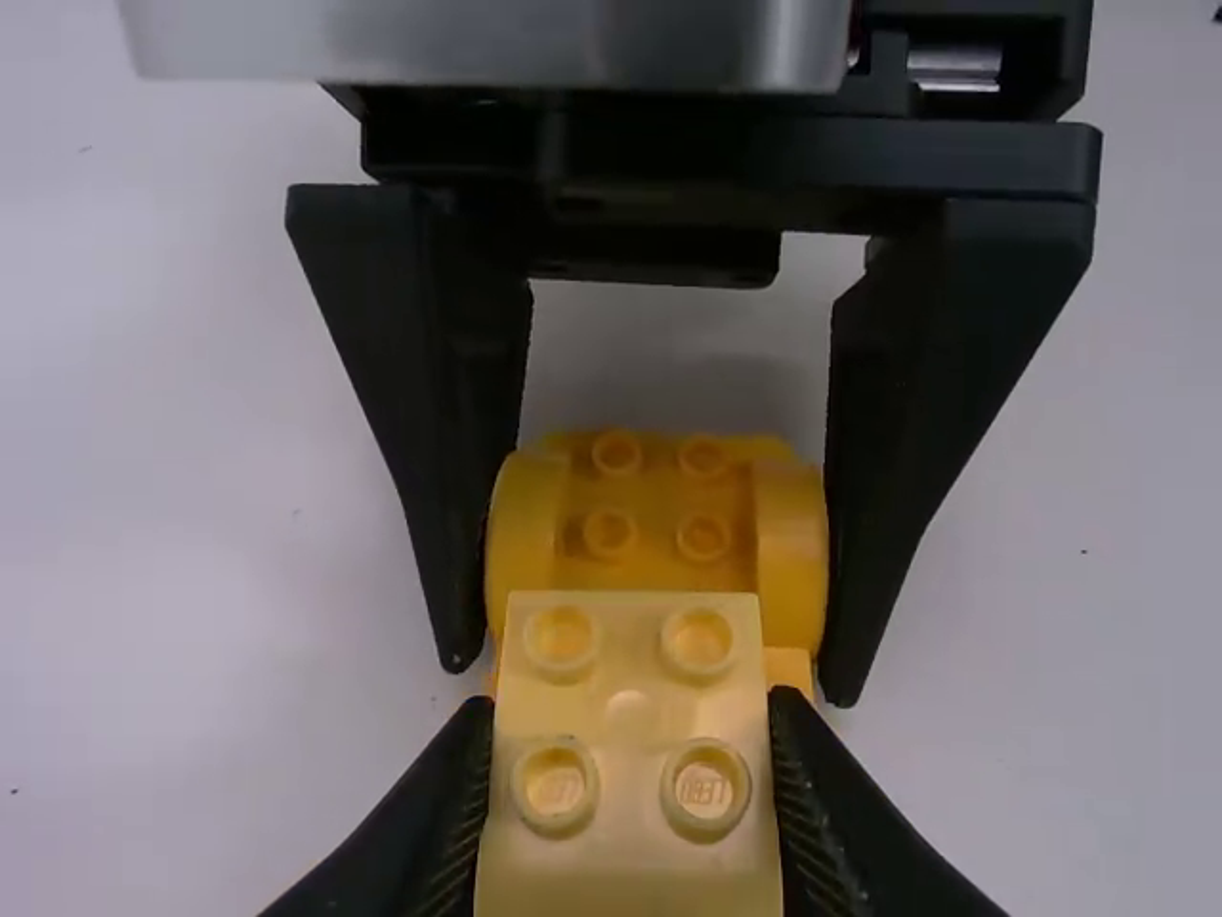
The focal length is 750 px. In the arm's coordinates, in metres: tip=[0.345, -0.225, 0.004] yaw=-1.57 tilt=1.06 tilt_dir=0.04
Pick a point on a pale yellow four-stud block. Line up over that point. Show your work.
Pale yellow four-stud block: at (629, 755)
Where the gripper would land: (631, 736)
Error right in the picture ≈ 0.000 m
Error up in the picture ≈ -0.003 m
Picture right, in the arm's axes = (cos(yaw), sin(yaw)) = (cos(-1.57), sin(-1.57)) = (0.001, -1.000)
Picture up, in the arm's axes = (-sin(yaw), cos(yaw)) = (1.000, 0.001)
Move = error right · picture right + error up · picture up = 0.000 · (0.001, -1.000) + (-0.003) · (1.000, 0.001) = (-0.003, 0.000) m
Target = tip + move = (0.345, -0.225) + (-0.003, 0.000) = (0.342, -0.225) m
Length of the move = √((-0.003)² + 0.000²) = 0.003 m
Lined up before the move (within 0.02 m)? 0.003 < 0.02, so yes
